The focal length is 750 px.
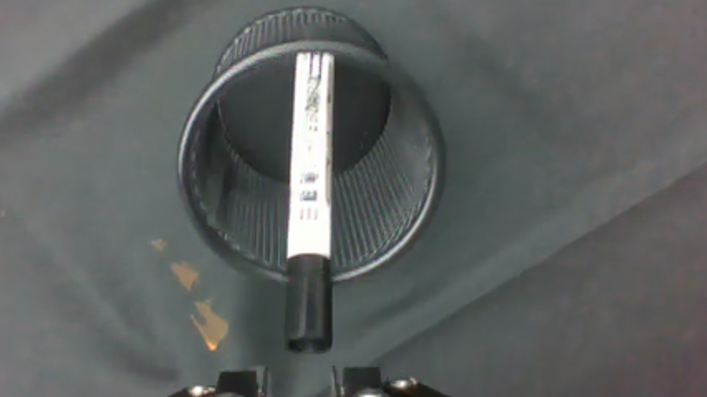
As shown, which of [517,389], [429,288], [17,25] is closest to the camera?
[17,25]

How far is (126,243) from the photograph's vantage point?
348 mm

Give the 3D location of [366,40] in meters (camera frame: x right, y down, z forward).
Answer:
(0.006, -0.066, 0.311)

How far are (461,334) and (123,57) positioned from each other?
8.32 inches

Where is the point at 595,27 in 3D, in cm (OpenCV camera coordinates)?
(10.7, -7.6, 33.6)

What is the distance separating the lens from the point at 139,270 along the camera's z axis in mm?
353

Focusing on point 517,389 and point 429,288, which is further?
point 517,389

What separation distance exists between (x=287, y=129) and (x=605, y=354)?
7.96 inches

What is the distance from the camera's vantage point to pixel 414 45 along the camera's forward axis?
0.331m

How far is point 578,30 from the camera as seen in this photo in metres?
0.336

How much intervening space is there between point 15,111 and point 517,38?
224mm

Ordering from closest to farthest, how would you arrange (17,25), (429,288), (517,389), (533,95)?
(17,25) → (533,95) → (429,288) → (517,389)

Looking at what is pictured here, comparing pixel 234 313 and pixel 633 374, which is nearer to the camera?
pixel 234 313

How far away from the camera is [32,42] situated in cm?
31.3

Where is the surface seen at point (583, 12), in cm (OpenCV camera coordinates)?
(10.1, -8.2, 33.3)

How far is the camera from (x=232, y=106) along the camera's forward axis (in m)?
0.327

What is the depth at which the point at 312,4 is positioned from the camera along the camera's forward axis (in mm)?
320

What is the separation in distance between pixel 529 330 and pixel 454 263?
5.4cm

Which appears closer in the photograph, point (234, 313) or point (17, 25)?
point (17, 25)

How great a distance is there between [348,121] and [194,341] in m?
0.135

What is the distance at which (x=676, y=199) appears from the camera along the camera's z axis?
0.369 metres

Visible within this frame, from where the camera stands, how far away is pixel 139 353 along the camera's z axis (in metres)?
0.367

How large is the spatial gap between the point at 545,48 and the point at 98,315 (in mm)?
244
